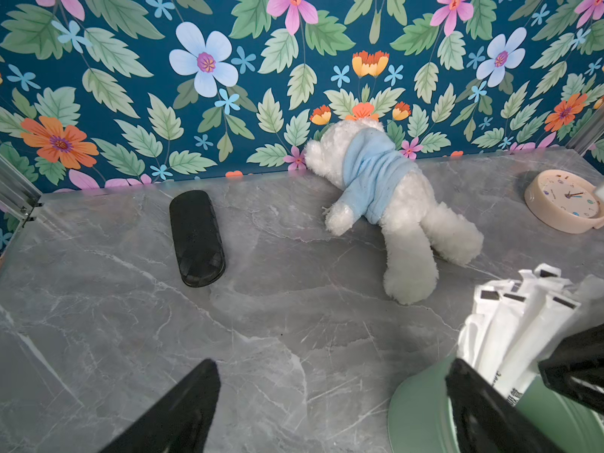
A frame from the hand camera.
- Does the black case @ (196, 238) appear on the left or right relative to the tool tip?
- Left
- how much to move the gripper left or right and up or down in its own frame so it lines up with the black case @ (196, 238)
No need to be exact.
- 0.20 m left / 0.09 m down
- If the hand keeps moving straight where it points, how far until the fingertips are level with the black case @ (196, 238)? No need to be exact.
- 0.26 m
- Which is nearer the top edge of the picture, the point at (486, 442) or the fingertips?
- The fingertips
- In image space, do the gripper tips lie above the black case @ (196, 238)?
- No
